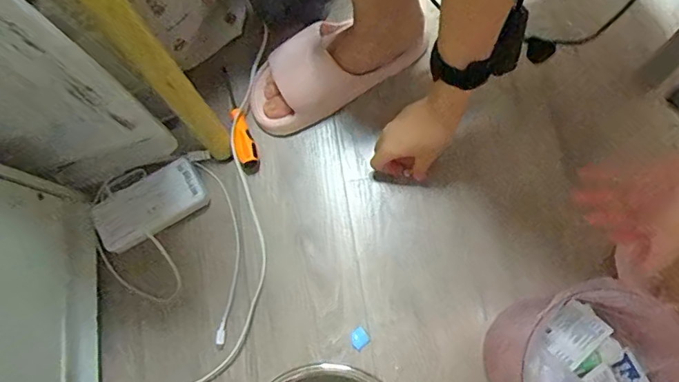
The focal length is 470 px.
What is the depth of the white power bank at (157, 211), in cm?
60.7
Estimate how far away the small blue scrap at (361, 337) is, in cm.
57.3
